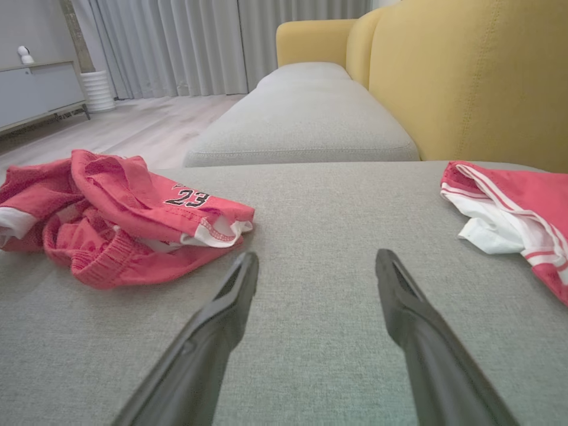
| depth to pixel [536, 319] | 0.178 m |
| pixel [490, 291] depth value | 0.200 m |
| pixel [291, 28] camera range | 2.724 m |
